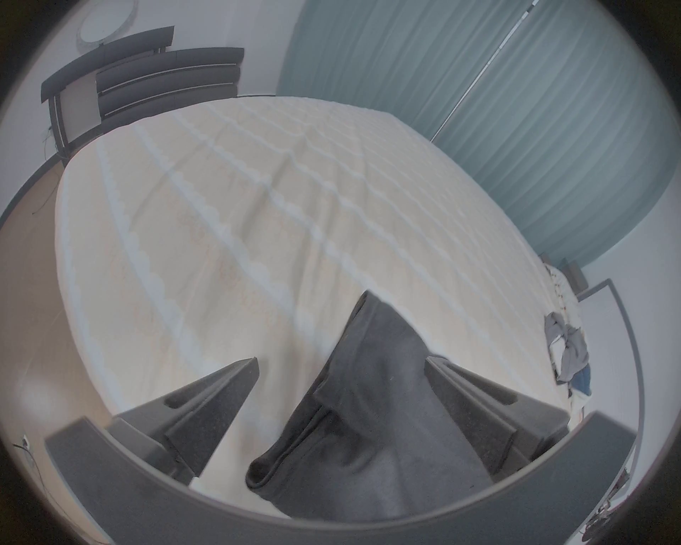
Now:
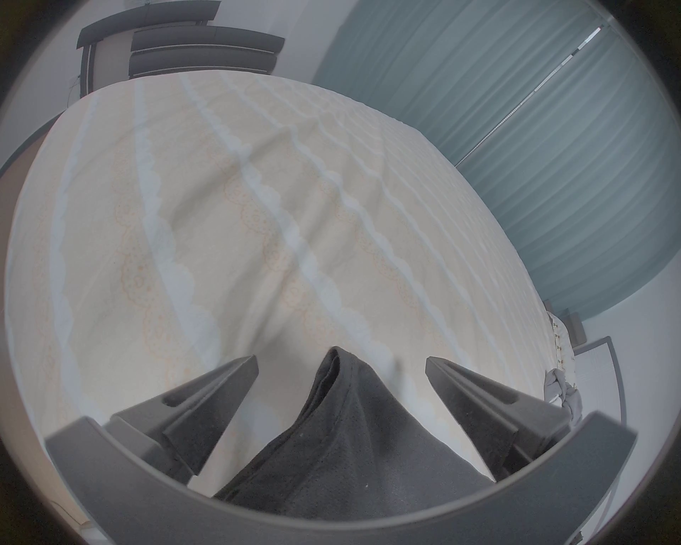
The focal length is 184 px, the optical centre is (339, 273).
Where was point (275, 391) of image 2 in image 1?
[329, 320]
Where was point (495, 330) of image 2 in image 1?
[478, 278]
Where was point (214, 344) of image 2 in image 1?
[290, 299]
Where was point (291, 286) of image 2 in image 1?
[324, 262]
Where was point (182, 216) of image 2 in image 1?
[245, 232]
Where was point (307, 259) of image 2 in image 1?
[329, 245]
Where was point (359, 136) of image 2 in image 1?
[340, 142]
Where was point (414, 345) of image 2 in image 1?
[407, 289]
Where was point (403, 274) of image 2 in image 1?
[392, 245]
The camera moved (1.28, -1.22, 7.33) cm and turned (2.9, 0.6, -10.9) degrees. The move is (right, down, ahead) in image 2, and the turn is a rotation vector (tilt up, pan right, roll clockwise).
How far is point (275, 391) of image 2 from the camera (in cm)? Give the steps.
In image 1: (329, 320)
Lens distortion: too large to triangulate
Depth ≈ 7.7 cm
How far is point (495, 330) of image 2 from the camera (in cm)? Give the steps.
In image 1: (478, 278)
Lens distortion: too large to triangulate
Depth ≈ 21.5 cm
